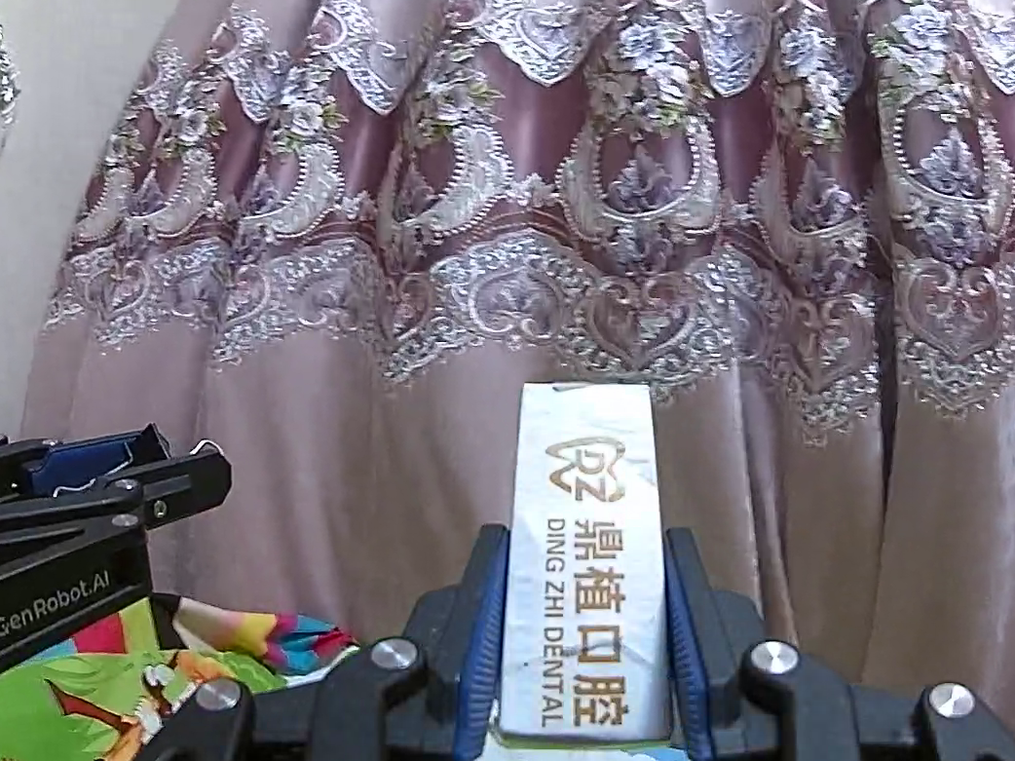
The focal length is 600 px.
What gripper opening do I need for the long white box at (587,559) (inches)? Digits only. 1.1
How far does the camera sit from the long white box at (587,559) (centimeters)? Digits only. 10.7
